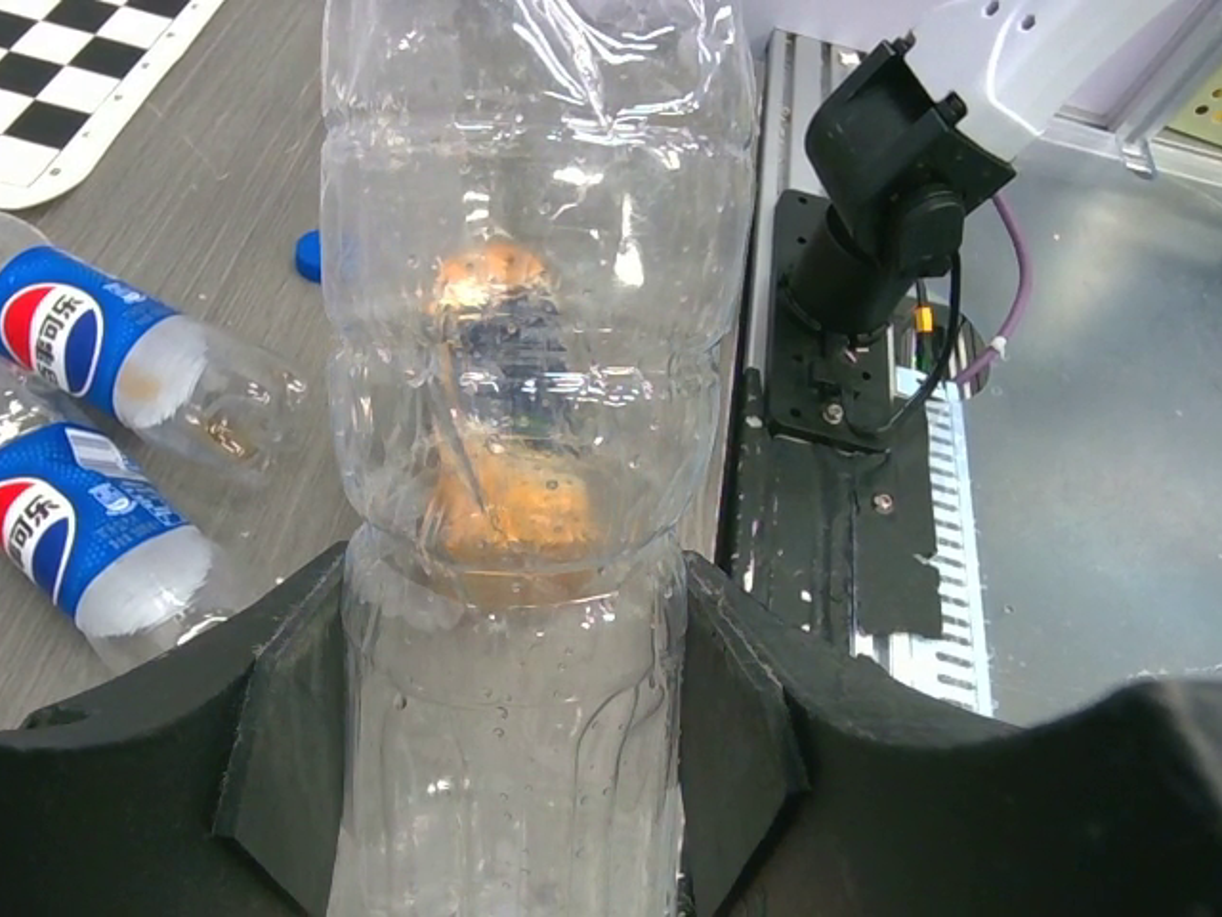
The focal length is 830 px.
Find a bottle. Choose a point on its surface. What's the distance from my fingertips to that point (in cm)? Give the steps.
Where the fingertips would meet: at (507, 562), depth ≈ 14.9 cm
Bottle: at (207, 396), depth ≈ 34.6 cm
Ahead = object depth − fingertip depth = 34.6 − 14.9 = 19.7 cm
Right of the fingertips ≈ -13.0 cm
Down from the fingertips ≈ -4.5 cm
Distance = √(ahead² + right² + down²) = √(19.7² + (-13.0)² + (-4.5)²) = 24.0 cm
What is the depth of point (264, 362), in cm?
35.9
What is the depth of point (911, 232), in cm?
38.4
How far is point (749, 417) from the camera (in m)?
0.449
